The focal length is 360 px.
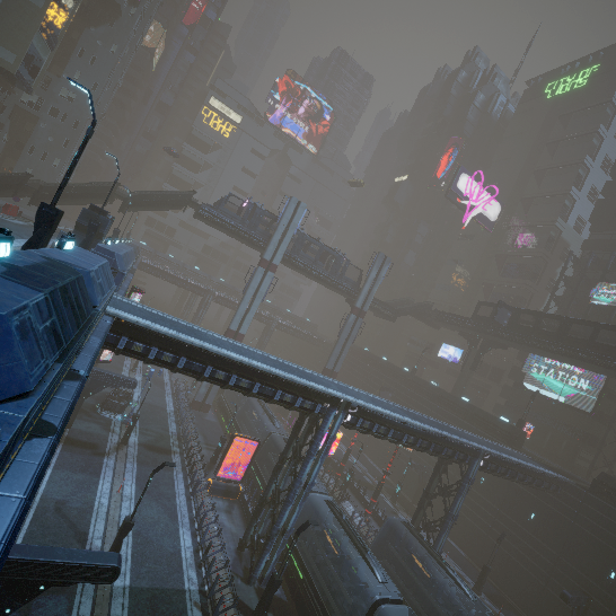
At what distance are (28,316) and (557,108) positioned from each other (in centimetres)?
9273

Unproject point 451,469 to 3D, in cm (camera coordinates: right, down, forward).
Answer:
(1707, 1918, 4244)

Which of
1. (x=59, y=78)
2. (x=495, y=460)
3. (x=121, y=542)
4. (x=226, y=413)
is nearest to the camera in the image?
(x=121, y=542)

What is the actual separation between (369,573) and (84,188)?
41153 mm

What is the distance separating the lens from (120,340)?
16.1m

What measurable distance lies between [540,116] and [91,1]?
3178 inches

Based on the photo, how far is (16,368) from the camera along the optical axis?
4.10 m

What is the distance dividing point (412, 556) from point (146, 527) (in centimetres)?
1672

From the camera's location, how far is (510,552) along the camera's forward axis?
3396 centimetres

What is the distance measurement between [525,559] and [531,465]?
33.8 feet

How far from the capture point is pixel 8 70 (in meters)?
34.6

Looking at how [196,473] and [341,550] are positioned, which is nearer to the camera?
[341,550]

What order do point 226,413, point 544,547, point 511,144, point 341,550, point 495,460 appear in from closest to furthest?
point 341,550
point 495,460
point 544,547
point 226,413
point 511,144

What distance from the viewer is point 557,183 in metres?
63.9

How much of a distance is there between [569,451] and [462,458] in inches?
1023

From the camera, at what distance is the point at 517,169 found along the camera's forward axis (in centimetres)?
7237

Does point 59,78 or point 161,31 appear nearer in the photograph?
point 59,78

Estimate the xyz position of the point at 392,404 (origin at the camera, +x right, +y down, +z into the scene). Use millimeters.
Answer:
(6342, 7255, 27013)

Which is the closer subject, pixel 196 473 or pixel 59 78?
pixel 196 473

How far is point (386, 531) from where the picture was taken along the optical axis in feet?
86.5

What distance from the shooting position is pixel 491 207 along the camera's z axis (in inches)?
2759

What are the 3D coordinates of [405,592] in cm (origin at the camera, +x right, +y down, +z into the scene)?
(637, 1854, 2344)

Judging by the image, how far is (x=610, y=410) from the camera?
1669 inches
